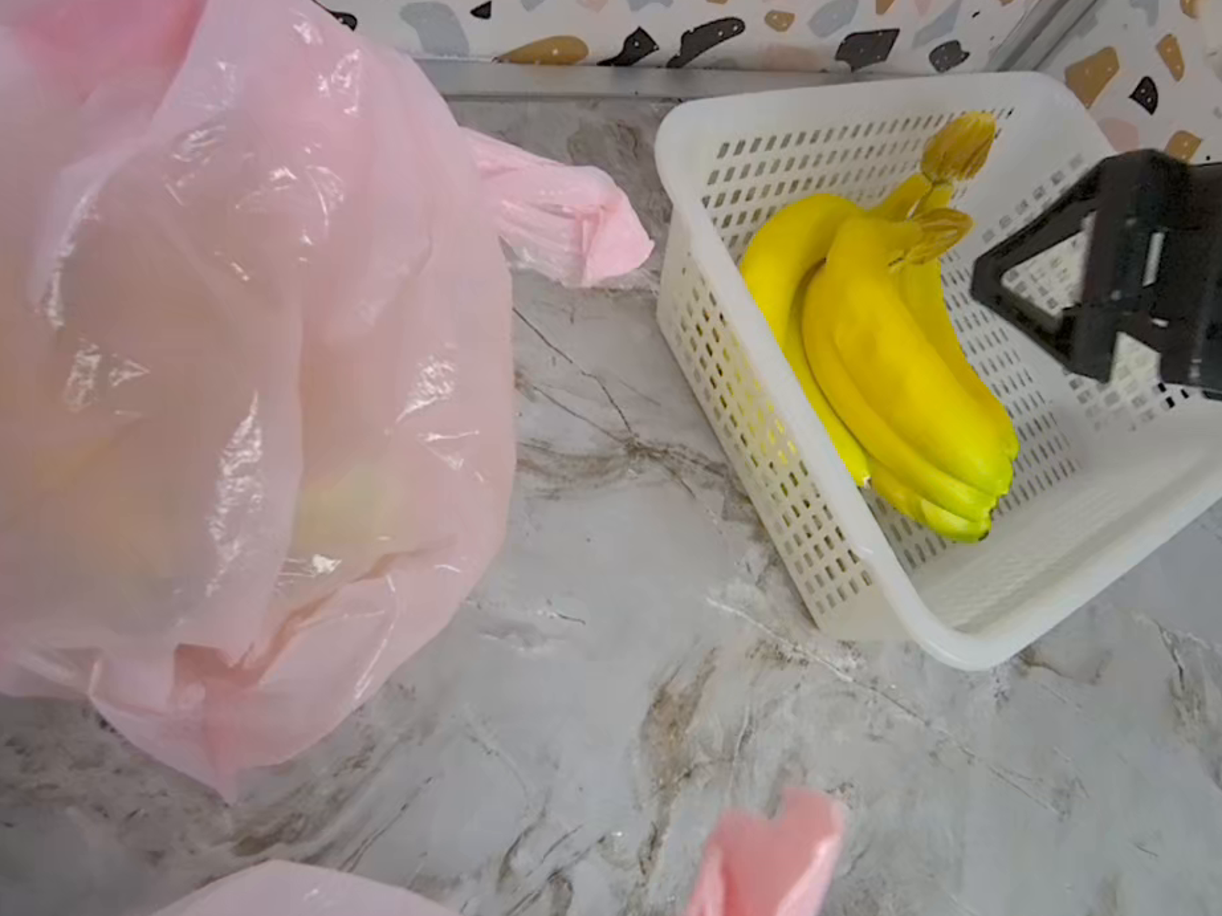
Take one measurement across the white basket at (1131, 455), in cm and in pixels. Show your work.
True size ≈ 26.3 cm
Edges: (787, 89), (1089, 599)
Size in pixels = sqrt((1089 - 787)^2 + (599 - 89)^2) = 593 px
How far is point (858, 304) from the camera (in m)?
0.417
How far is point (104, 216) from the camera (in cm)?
19.8
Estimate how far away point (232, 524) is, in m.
0.218
